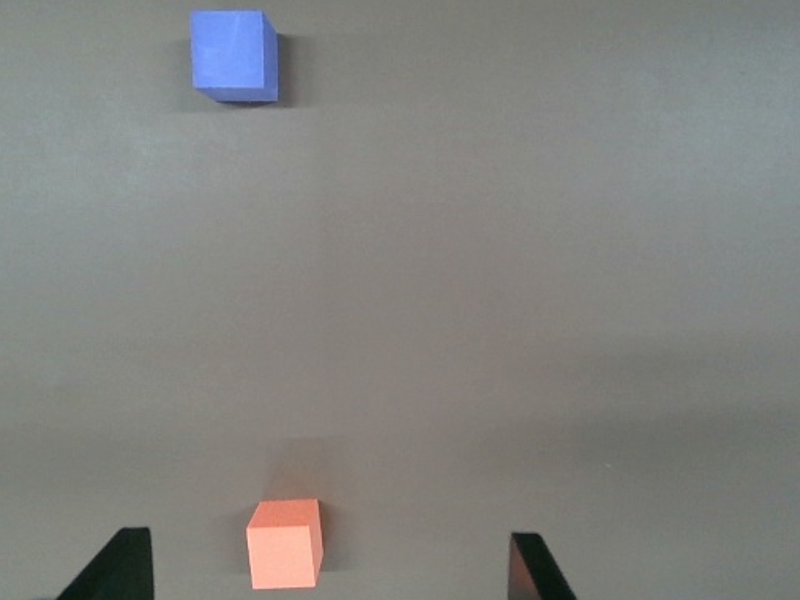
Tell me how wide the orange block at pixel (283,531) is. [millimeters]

69mm

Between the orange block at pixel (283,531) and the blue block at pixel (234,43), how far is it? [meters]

0.43m

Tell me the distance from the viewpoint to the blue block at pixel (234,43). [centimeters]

50cm

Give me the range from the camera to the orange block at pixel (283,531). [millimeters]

569mm

